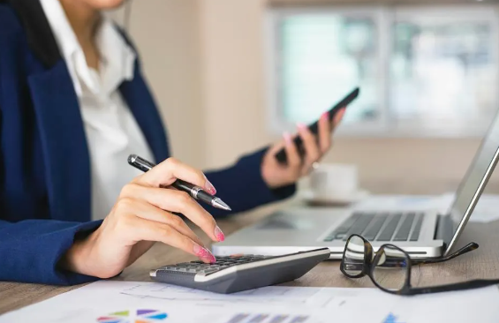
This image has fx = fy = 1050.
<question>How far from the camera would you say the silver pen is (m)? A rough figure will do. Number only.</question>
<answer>1.1</answer>
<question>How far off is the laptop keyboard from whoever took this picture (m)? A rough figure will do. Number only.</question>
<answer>1.3</answer>
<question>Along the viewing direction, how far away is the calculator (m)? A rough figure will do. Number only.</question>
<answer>1.0</answer>
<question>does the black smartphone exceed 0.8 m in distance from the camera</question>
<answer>Yes.</answer>
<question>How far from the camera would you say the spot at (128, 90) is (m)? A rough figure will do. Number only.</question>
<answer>1.6</answer>
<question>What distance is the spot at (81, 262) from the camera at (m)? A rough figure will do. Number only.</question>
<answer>1.1</answer>
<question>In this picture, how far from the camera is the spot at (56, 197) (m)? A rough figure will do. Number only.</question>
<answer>1.4</answer>
